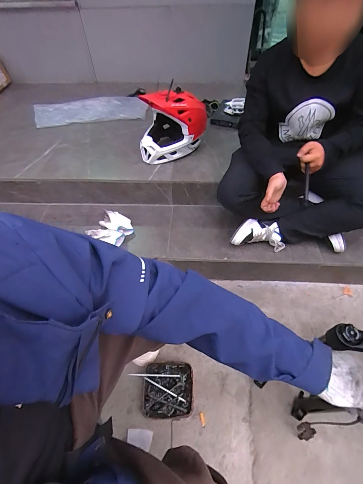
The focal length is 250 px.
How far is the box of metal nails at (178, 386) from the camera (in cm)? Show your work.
Opposite edges: (167, 361), (167, 419)
Physical span ≈ 19.0 cm
Apparent span = 419 - 361 = 58 px
Distance from the camera = focal length · physical span / apparent span = 250 · 19.0 / 58 = 81.9 cm
